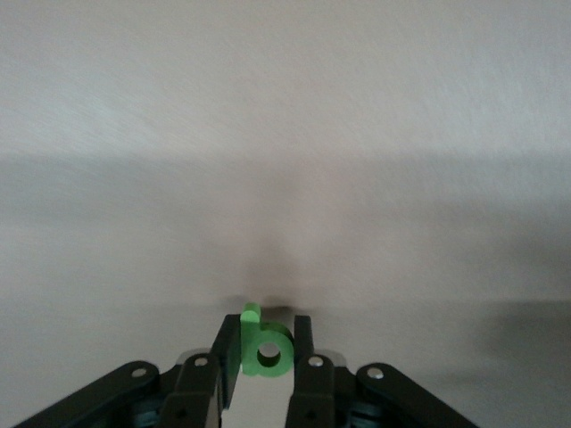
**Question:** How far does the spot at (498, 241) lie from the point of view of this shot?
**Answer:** approximately 15.8 centimeters

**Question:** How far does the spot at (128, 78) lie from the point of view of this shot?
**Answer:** approximately 15.1 centimeters

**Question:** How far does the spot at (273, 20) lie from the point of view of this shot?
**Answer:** approximately 14.5 centimeters

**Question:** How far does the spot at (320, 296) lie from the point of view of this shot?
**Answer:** approximately 16.6 centimeters

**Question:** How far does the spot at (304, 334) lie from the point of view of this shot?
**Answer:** approximately 14.2 centimeters

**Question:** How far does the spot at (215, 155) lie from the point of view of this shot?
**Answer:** approximately 15.6 centimeters

